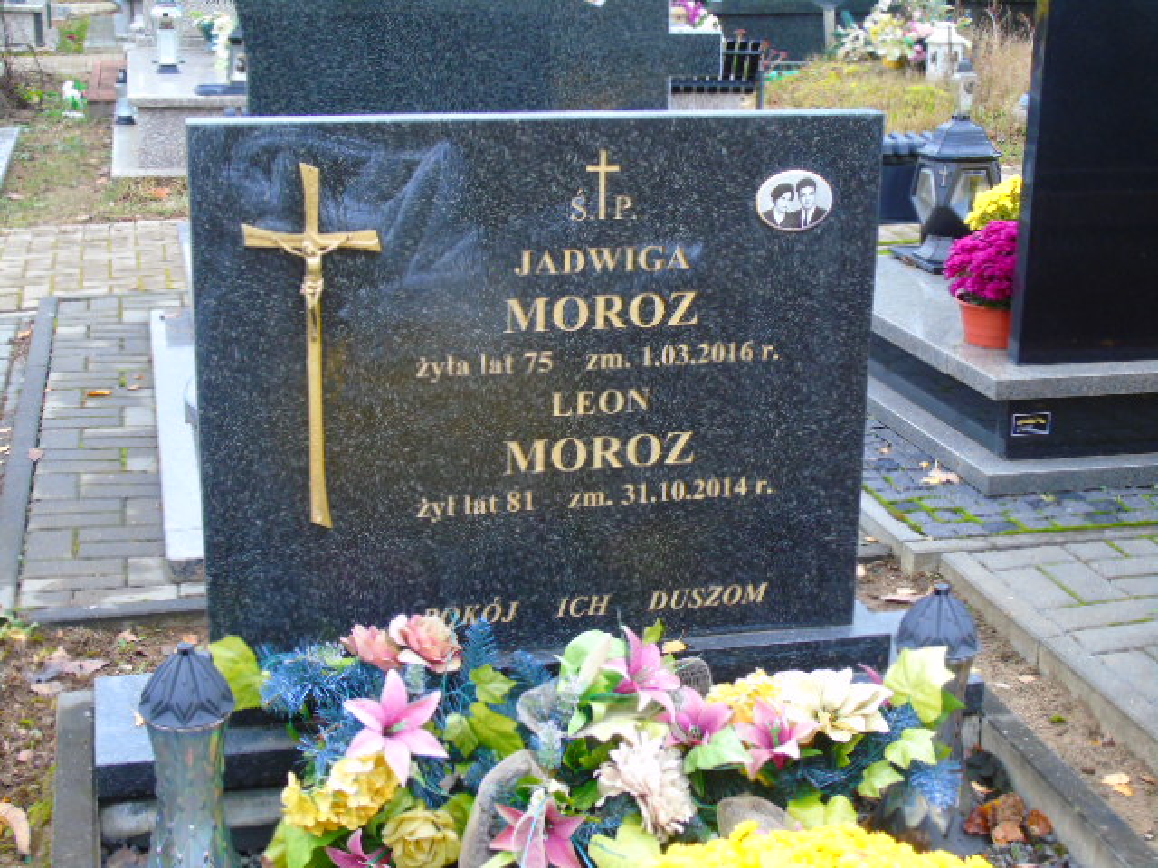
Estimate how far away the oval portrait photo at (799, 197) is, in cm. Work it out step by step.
Endpoints: (754, 201), (834, 201)
Real size ~ 11.8 cm
Apparent size = 834 - 754 = 80 px
Focal length ~ 1810 px
Distance = focal length * real size / apparent size = 1810 * 11.8 / 80 = 267.0 cm
